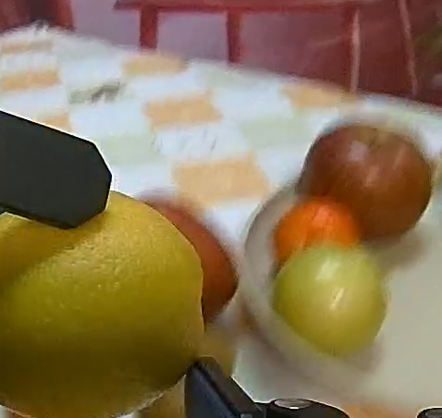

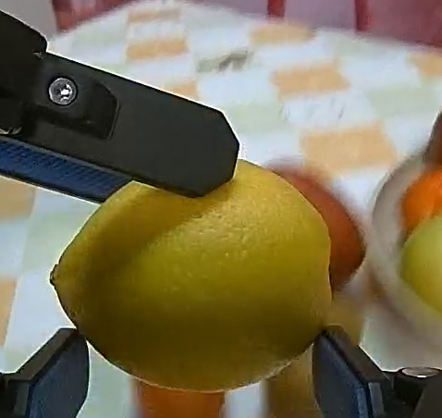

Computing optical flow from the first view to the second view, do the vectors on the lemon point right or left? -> right
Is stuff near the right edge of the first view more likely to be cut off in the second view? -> yes
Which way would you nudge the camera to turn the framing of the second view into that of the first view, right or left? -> right
